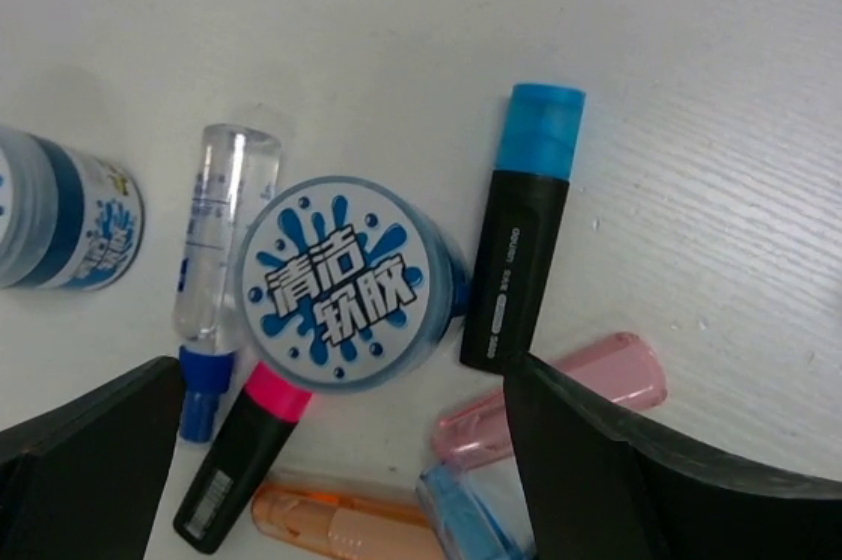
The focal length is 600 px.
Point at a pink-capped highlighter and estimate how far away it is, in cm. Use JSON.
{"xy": [240, 459], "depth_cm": 24.0}
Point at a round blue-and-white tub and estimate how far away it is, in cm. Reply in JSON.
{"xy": [347, 285], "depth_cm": 17.2}
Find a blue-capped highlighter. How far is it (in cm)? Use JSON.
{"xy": [523, 231], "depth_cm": 21.0}
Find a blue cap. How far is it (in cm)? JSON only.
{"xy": [207, 374], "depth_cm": 23.7}
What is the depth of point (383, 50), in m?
0.241
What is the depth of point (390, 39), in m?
0.240
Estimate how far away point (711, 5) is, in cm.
20.7
